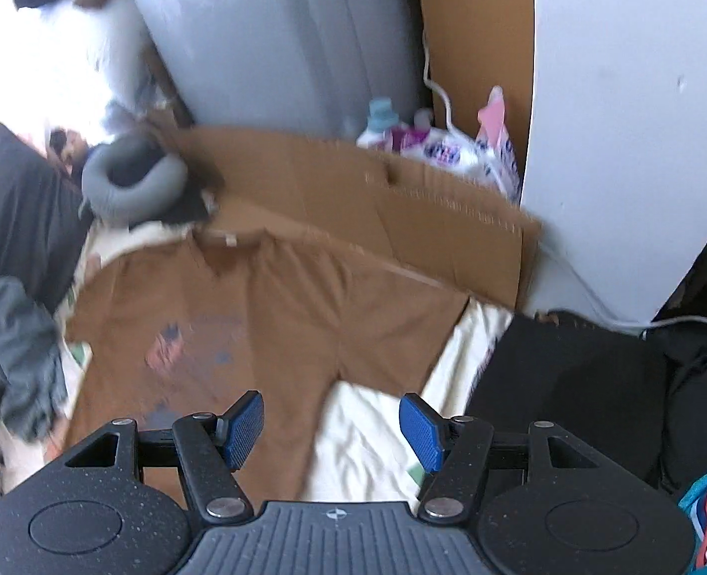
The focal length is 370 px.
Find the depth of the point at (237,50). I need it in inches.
about 21.6 in
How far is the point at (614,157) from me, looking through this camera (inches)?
about 11.7 in
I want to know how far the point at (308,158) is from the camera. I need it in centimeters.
about 61.4 cm
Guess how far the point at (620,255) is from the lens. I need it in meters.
about 0.379 m
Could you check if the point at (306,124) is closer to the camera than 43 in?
yes
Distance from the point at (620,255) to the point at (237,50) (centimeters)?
about 68.5 cm
